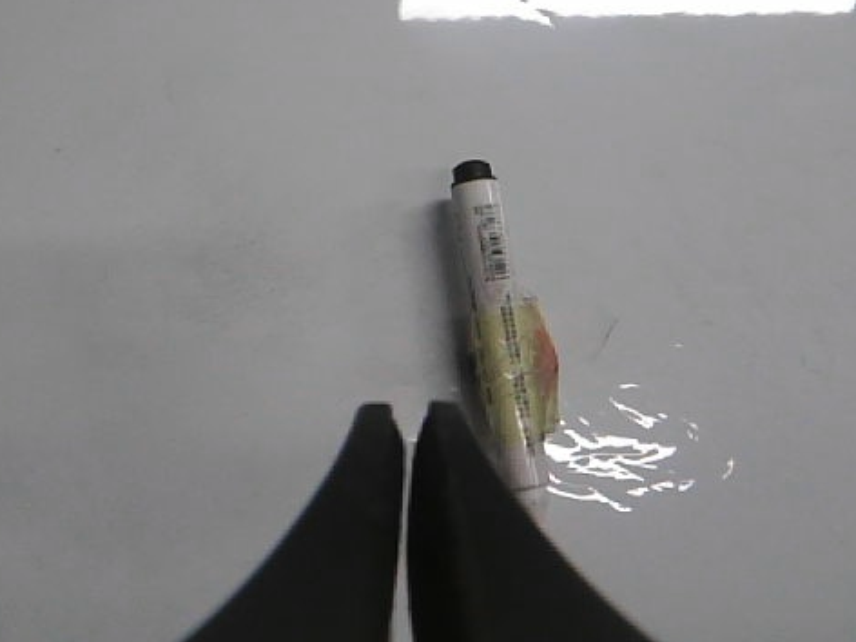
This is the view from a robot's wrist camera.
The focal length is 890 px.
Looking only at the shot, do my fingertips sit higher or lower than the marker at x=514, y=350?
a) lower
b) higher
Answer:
a) lower
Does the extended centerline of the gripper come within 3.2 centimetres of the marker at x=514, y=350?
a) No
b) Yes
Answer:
a) No
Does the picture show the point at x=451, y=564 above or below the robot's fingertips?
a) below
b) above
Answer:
a) below
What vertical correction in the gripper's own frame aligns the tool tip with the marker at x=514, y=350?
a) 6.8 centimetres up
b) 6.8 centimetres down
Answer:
b) 6.8 centimetres down
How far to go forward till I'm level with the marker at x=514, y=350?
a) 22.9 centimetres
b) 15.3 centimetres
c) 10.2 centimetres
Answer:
b) 15.3 centimetres
